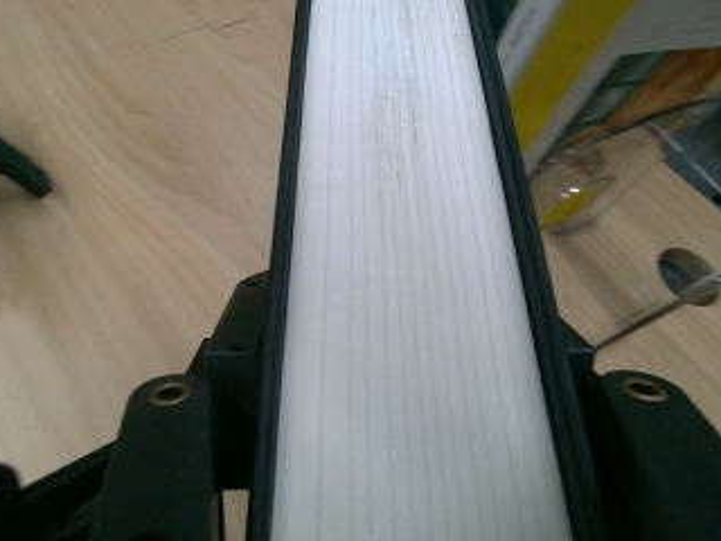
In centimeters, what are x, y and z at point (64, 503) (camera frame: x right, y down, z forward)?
(-3.8, 3.0, 6.0)

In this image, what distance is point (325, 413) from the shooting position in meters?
0.07

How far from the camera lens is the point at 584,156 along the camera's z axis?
0.919 feet

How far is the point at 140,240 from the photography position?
0.979 feet

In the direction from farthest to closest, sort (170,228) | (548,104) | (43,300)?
(170,228) → (43,300) → (548,104)

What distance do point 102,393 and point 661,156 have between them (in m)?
0.36

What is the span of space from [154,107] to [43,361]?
196 mm

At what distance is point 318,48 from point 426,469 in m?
0.08

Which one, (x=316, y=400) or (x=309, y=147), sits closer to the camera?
(x=316, y=400)

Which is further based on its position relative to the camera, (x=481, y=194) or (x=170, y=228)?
(x=170, y=228)

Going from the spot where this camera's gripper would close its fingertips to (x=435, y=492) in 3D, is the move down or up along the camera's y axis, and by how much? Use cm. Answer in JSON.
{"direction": "down", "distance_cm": 2.1}

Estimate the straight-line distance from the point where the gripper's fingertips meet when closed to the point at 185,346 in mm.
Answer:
193

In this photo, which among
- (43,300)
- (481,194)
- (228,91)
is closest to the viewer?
(481,194)

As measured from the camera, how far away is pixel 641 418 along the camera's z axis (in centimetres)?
6.4

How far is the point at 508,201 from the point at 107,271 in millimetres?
268

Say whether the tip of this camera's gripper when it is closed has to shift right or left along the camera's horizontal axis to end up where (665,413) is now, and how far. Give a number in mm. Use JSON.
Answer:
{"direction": "right", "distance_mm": 36}

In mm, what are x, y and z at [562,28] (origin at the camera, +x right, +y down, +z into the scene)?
(72, -86, 178)

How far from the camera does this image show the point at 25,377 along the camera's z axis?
0.25m

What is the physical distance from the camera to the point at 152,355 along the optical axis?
0.27 meters

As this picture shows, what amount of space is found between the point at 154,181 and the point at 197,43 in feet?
0.47

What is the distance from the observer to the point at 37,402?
24.3 centimetres

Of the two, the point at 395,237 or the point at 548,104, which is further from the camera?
the point at 548,104

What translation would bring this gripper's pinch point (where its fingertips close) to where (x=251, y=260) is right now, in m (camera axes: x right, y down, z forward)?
(-0.072, -0.013, 0.195)

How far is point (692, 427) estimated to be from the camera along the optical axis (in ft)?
0.20

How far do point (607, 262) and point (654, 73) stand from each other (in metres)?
0.17

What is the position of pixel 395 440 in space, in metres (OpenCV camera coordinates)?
(0.004, 0.022, 0.065)

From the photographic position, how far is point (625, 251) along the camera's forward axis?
37.5 centimetres
